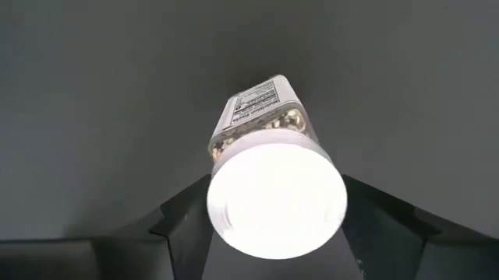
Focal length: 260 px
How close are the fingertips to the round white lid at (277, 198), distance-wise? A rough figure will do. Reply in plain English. The distance separating the round white lid at (277, 198) from the fingertips is 3 cm.
